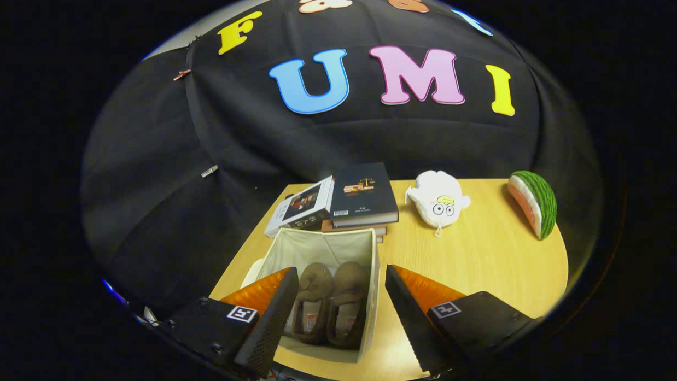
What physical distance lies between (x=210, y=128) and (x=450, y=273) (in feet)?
3.859

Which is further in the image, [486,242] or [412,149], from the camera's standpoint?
[412,149]

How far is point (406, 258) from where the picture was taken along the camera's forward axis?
387 millimetres

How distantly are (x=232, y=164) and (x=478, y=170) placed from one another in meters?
1.256

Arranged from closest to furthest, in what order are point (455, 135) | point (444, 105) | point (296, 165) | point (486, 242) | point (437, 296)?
1. point (437, 296)
2. point (486, 242)
3. point (444, 105)
4. point (455, 135)
5. point (296, 165)

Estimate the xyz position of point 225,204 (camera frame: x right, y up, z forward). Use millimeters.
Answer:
(-660, -87, 898)

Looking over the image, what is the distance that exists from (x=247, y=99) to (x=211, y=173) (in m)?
0.496

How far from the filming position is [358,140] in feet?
2.319

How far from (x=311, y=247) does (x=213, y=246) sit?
2.652ft

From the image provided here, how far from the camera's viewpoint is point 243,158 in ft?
2.697

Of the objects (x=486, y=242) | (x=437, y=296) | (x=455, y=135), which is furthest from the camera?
(x=455, y=135)

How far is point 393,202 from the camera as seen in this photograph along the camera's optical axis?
40.9 centimetres

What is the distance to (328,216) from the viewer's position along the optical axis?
45.1 cm

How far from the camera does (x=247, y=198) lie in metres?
0.951

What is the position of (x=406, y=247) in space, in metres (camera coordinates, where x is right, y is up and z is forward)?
(0.173, -0.168, 0.415)

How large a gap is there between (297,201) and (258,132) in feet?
1.453

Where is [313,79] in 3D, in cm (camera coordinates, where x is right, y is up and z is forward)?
(-10.0, 49.2, 56.1)

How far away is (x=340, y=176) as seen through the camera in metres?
0.566

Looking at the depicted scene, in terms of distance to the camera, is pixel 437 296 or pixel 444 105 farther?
pixel 444 105

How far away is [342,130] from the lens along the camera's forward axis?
0.691 m

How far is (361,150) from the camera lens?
2.405 feet

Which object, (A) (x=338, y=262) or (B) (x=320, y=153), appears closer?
(A) (x=338, y=262)

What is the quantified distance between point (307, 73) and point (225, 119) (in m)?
0.470
